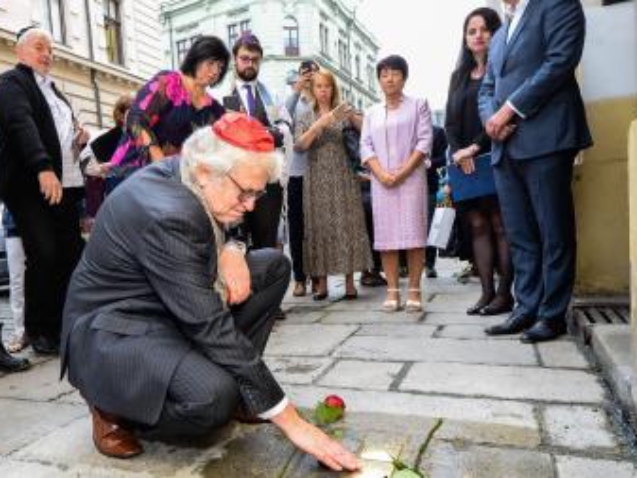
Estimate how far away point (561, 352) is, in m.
2.984
